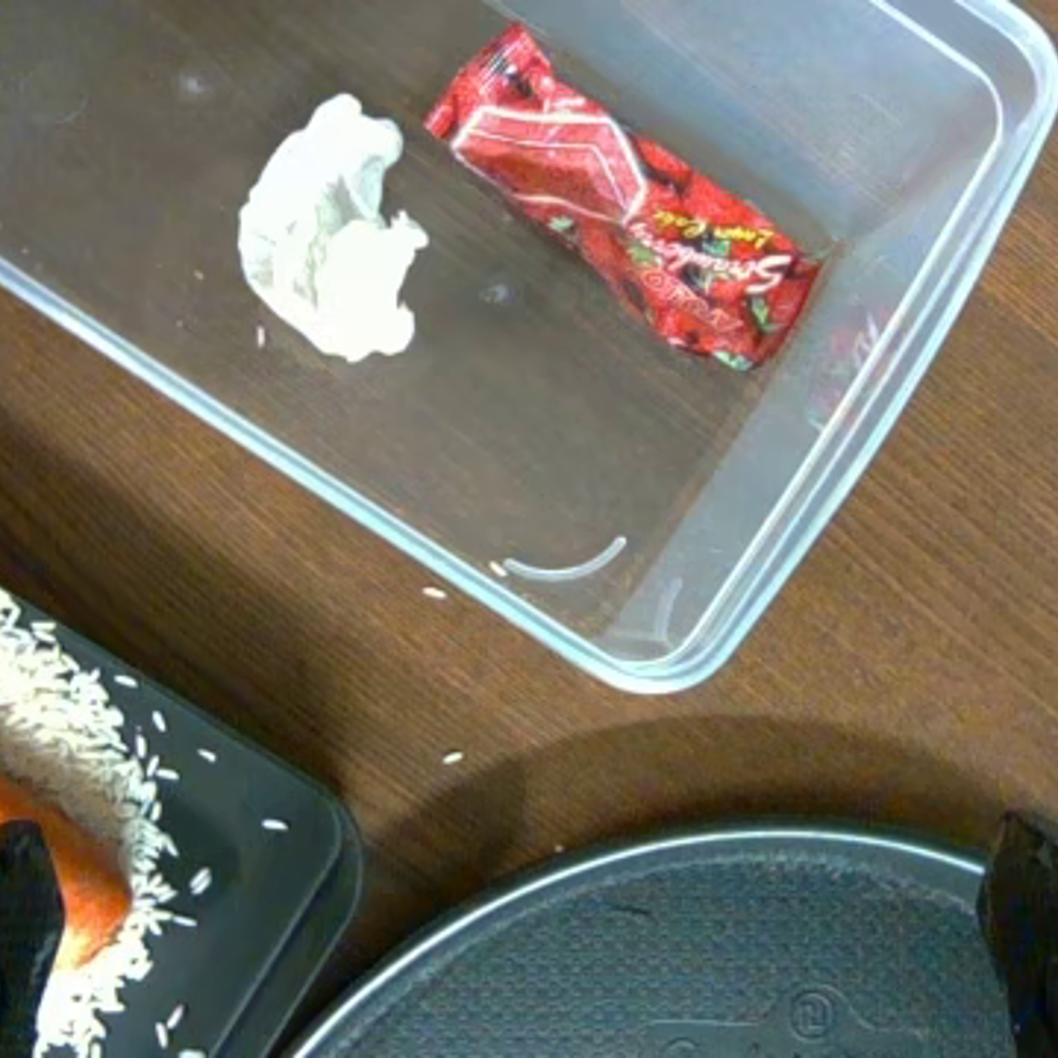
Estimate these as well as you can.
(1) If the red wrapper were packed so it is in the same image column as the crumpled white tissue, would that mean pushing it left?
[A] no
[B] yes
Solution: B
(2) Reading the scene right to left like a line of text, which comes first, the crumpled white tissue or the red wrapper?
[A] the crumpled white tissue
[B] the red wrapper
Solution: B
